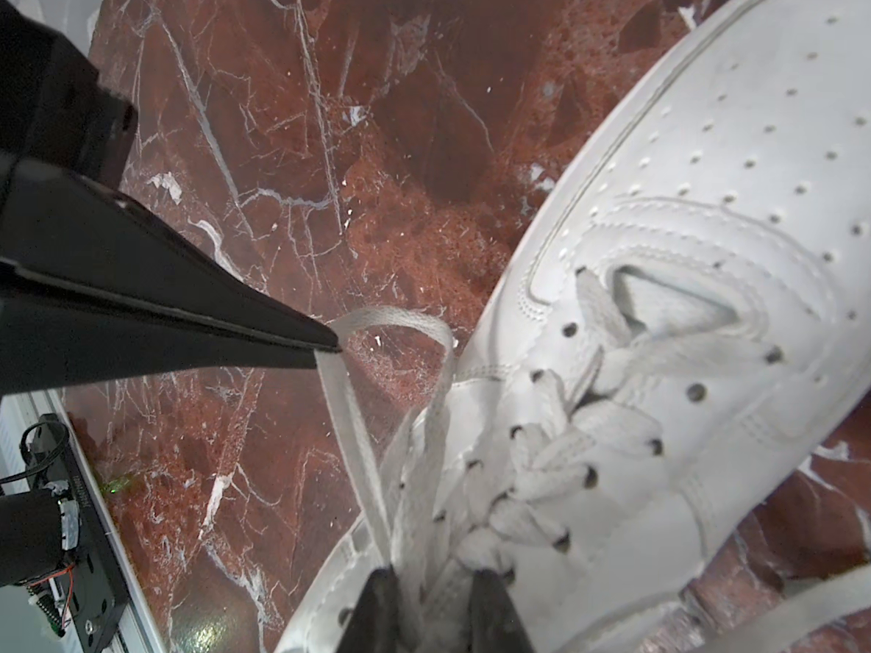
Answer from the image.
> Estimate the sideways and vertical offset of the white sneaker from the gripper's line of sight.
6.1 centimetres to the right; 5.2 centimetres up
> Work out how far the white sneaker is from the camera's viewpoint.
9.7 centimetres
